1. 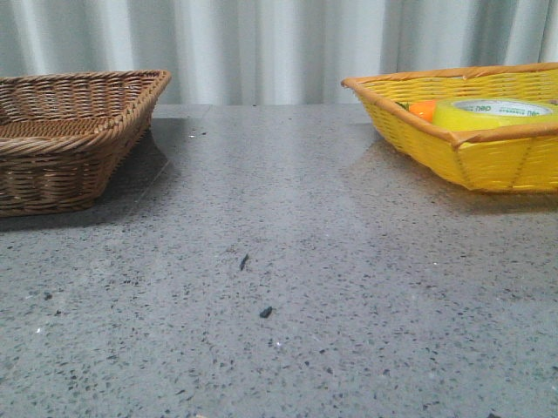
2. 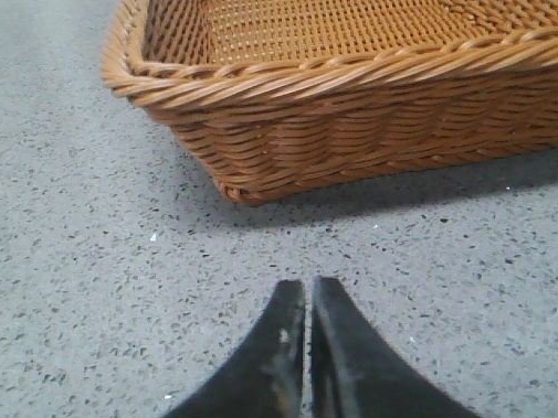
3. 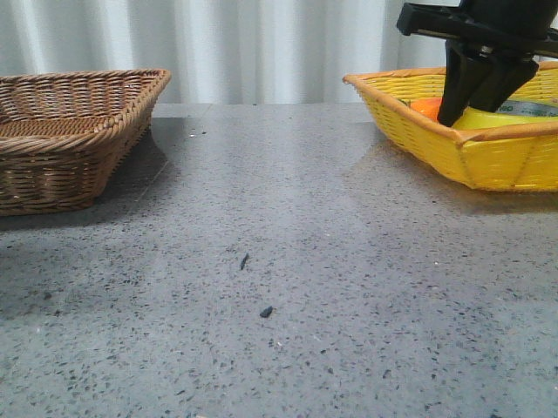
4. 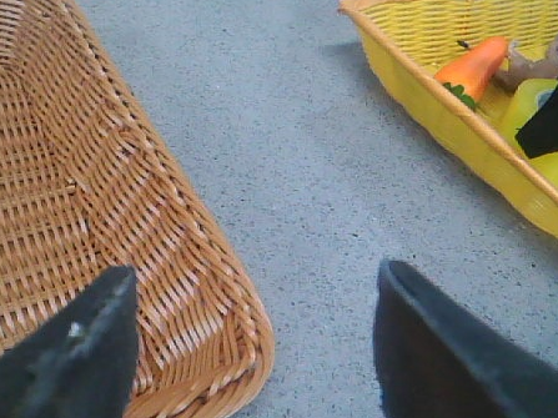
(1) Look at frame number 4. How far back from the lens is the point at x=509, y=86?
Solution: 55.3 cm
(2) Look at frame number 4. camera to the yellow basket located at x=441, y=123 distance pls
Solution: 44.8 cm
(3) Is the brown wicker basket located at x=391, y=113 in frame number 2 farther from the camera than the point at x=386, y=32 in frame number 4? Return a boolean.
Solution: False
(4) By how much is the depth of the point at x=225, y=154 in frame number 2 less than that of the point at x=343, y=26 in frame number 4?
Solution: 39.0 cm
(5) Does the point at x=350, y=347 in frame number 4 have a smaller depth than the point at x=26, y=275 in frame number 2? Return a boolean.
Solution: False
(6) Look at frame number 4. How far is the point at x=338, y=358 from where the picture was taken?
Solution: 33.9 cm
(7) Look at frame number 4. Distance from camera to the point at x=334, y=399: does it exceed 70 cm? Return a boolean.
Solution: False
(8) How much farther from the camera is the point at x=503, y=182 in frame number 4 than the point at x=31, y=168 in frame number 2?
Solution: 15.7 cm
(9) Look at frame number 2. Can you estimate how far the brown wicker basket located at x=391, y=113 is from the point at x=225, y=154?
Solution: 6.2 cm
